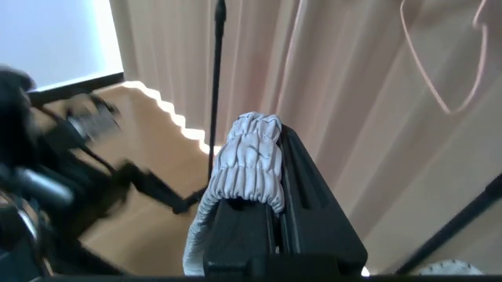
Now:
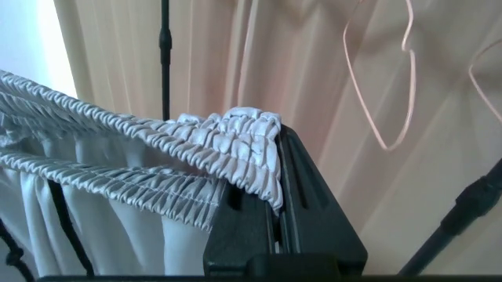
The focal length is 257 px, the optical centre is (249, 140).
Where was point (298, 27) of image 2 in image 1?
out of view
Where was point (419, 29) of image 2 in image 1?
[489, 0]
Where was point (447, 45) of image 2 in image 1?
out of view
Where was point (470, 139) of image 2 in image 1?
out of view
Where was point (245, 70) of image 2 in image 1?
[297, 41]
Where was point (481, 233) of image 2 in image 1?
out of view
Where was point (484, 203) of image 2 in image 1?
out of view
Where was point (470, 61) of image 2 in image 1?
out of view
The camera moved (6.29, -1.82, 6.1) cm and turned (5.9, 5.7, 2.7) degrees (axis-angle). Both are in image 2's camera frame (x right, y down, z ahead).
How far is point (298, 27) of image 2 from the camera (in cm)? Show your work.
Same point in image 1: out of view, so can't triangulate
Depth by eye: about 57.0 cm
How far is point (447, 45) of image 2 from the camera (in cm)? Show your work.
Same point in image 1: out of view, so can't triangulate
Depth by eye: about 44.8 cm
